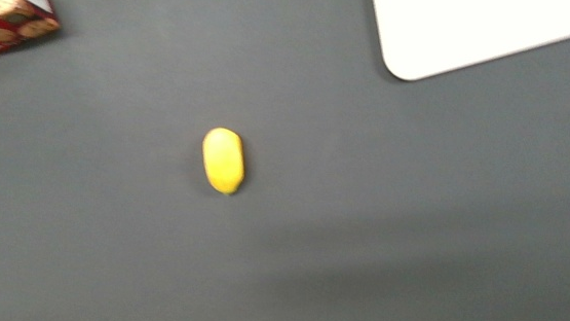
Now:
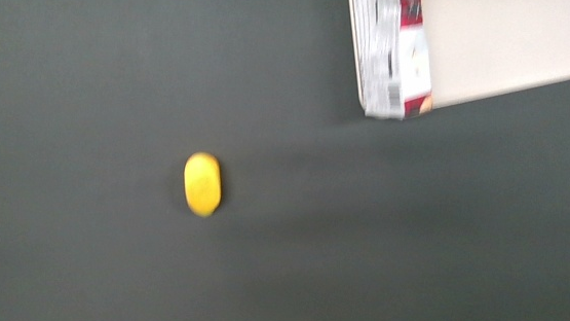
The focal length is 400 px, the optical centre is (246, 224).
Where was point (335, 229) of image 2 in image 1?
[367, 207]
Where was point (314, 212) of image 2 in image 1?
[343, 187]
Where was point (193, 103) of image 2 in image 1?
[213, 77]
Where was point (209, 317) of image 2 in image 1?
[233, 312]
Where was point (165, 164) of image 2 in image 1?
[185, 140]
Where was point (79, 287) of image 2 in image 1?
[95, 280]
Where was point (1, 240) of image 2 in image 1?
[17, 229]
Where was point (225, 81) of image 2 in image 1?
[245, 54]
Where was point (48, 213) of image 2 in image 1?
[66, 198]
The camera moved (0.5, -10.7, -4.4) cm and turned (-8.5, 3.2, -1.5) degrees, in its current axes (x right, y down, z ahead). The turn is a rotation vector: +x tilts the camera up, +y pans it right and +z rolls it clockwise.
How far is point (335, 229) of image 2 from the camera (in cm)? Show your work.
Match in image 1: (367, 207)
Lens distortion: small
Corrected for the turn = (367, 207) rotated by (8.5, -3.2, 1.5) degrees = (346, 150)
Shift in y = 150 - 229 = -79 px
Pixels from centre = 150 - 224 = -74 px
Depth = (focal length · move down - pixels from centre · move ahead) / shift = (400 · (-10.7) - (-74) · (-4.4)) / (-79) = (-4280 - 325.6) / (-79) = -4605.6 / (-79) = 58.3 cm
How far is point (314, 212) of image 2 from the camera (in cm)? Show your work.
Match in image 1: (343, 187)
Lens distortion: small
Corrected for the turn = (343, 187) rotated by (8.5, -3.2, 1.5) degrees = (323, 129)
Shift in y = 129 - 212 = -83 px
Pixels from centre = 129 - 224 = -95 px
Depth = (focal length · move down - pixels from centre · move ahead) / shift = (400 · (-10.7) - (-95) · (-4.4)) / (-83) = (-4280 - 418) / (-83) = -4698 / (-83) = 56.6 cm
